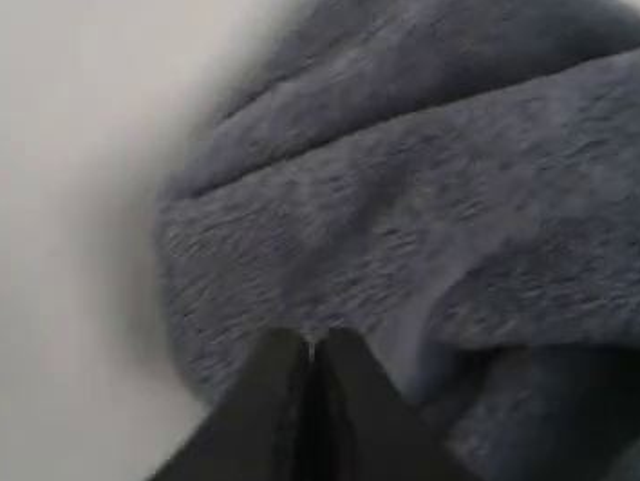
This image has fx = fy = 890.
Question: How far does the camera sit from pixel x=487, y=272?
Answer: 18.2 centimeters

Question: Does the gap between the lens and pixel x=357, y=143 exceed 15 centimeters? Return a boolean.
Answer: true

Question: I'm trying to figure out how much farther back pixel x=174, y=13 is than pixel x=317, y=480. Any idea?
Answer: 13.9 centimeters

Question: Give the depth of pixel x=507, y=210 relative to the camera.
Answer: 18.0 centimeters

Question: depth from camera for pixel x=525, y=367
Answer: 19.0 centimeters

Question: Let me know whether pixel x=373, y=275 is farther from the camera than 8.5 centimeters. Return a boolean.
Answer: true

